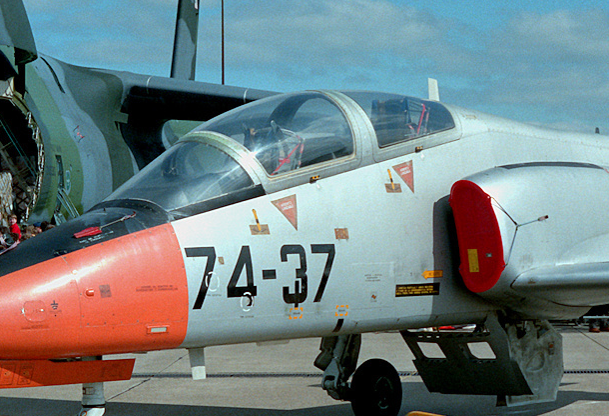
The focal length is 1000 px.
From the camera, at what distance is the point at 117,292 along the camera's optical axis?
5.57 meters

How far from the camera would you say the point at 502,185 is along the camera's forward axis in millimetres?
7275

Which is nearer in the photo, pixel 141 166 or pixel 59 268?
pixel 59 268

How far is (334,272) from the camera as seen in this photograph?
6.62 m

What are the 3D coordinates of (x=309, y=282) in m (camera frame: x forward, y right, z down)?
(6.47, 0.04, 0.48)

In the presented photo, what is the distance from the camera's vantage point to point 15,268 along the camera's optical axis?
17.8 feet

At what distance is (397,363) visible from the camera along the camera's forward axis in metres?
13.2

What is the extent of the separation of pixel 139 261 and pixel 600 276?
11.0 ft

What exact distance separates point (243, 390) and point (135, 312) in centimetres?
541

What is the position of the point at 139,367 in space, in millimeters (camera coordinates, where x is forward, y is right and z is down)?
(13068, -2157, 2082)

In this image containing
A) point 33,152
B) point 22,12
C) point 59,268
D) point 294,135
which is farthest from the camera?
point 33,152

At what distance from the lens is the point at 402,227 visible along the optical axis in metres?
7.06

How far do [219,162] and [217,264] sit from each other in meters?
0.69

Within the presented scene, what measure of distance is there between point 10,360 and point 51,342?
241 mm

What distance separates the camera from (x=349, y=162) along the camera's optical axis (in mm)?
6841

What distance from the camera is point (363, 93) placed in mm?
7280

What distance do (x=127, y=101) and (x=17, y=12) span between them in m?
5.28

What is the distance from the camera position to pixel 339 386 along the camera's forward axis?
28.7ft

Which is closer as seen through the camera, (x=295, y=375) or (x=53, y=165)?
(x=295, y=375)

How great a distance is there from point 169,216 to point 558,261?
3156mm

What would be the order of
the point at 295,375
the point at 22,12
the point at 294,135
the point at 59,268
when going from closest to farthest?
the point at 59,268, the point at 294,135, the point at 295,375, the point at 22,12

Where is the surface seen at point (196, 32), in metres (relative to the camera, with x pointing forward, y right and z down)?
(24.73, -2.63, -4.26)

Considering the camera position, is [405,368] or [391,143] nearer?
[391,143]
